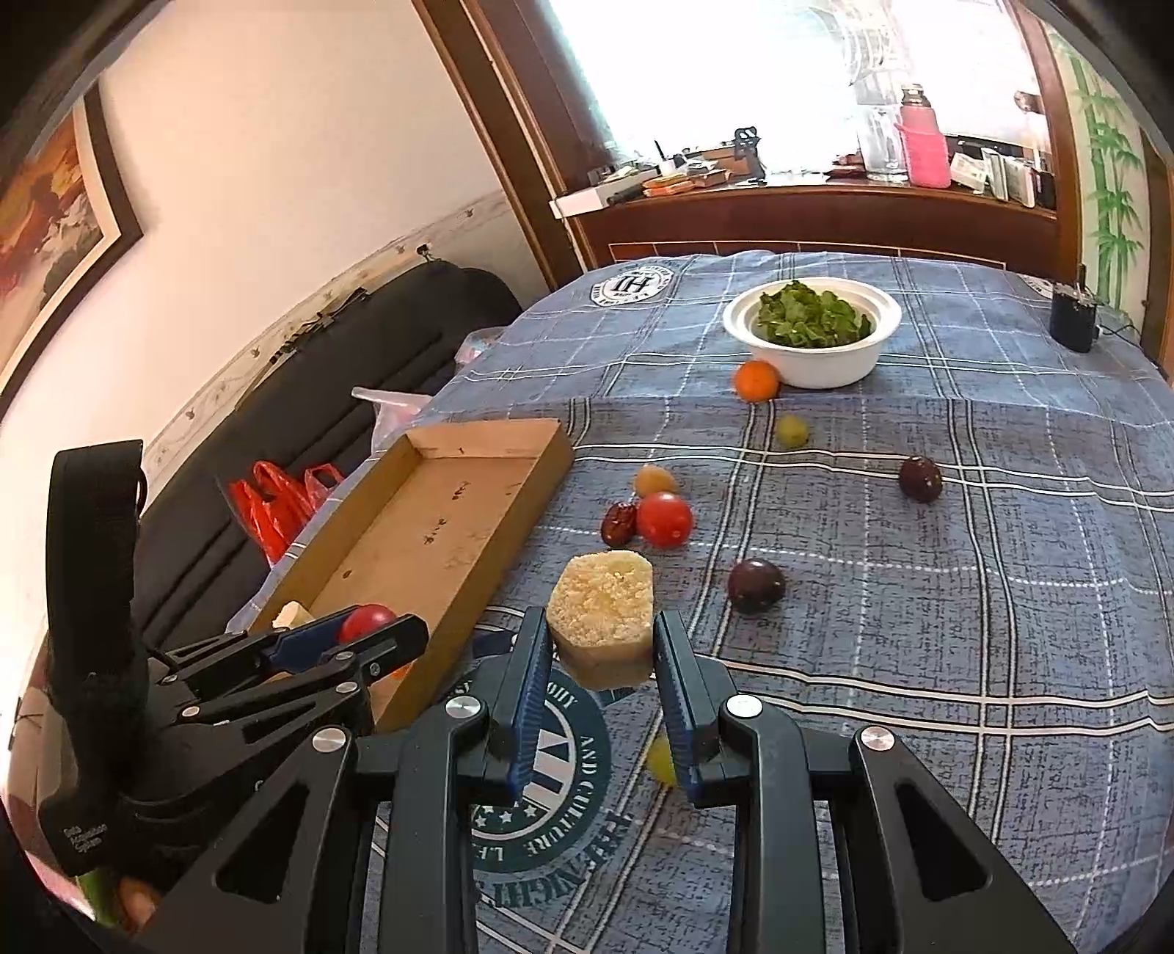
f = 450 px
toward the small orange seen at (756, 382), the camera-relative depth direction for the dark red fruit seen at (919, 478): farther
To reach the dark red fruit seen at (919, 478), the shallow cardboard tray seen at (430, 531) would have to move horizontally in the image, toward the right.
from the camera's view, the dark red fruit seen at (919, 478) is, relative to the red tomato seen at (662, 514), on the right.
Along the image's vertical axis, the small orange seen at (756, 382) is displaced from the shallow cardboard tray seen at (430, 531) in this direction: up.
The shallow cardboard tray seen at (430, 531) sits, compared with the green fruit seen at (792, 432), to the left in the photo.
